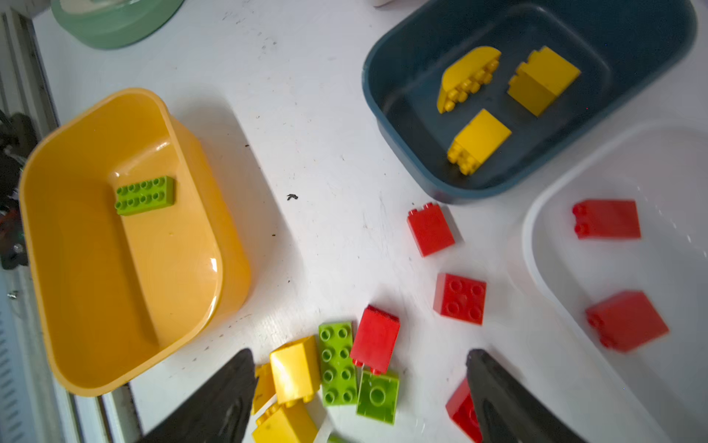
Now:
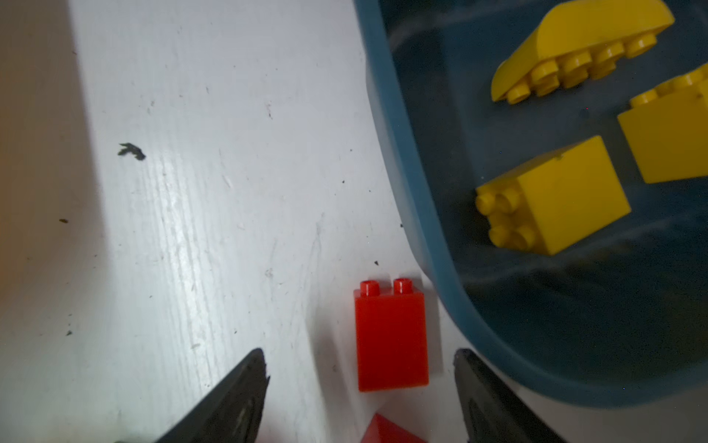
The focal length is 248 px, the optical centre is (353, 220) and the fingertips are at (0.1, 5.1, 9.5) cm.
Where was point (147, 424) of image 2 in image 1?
[332, 312]
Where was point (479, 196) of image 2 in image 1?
[448, 156]
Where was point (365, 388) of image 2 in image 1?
[425, 254]
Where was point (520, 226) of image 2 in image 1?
[467, 158]
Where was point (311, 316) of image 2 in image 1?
[390, 238]
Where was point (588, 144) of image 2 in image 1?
[481, 113]
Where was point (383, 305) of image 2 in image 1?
[421, 215]
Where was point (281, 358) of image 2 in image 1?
[382, 262]
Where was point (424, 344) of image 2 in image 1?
[446, 225]
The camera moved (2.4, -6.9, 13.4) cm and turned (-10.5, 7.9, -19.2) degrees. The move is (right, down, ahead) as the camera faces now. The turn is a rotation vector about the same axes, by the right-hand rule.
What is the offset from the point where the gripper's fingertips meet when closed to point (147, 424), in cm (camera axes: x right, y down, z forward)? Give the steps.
Match in image 1: (332, 312)
Lens distortion: small
Corrected for the turn = (332, 312) rotated by (10.5, -7.9, 19.2) degrees = (278, 248)
Disparity in y = 248 - 424 = -176 px
Pixels from centre = 248 - 220 = 28 px
Depth = (focal length · move down - pixels from centre · move ahead) / disparity = (248 · (-6.9) - 28 · 13.4) / (-176) = (-1711.2 - 375.2) / (-176) = -2086.4 / (-176) = 11.9 cm
Right of the camera ≈ -10.0 cm
Down from the camera ≈ 9.2 cm
Offset = (right, down, depth) - fingertips = (-10.0, 9.2, 11.9) - (0.1, 5.1, 9.5) = (-10.1, 4.1, 2.4) cm
Between the fingers? no
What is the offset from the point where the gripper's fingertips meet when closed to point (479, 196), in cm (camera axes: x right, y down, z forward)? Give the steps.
Match in image 1: (448, 156)
Lens distortion: small, but non-square pixels can throw off triangulation
Depth by eye ≈ 12.4 cm
Right of the camera = (x - centre x) · depth / focal length = (479 - 353) · 12.4 / 248 = 6.3 cm
Down from the camera = (y - centre y) · depth / focal length = (196 - 220) · 12.4 / 248 = -1.2 cm
Offset = (right, down, depth) - fingertips = (6.3, -1.2, 12.4) - (0.1, 5.1, 9.5) = (6.2, -6.3, 2.9) cm
Between the fingers? no
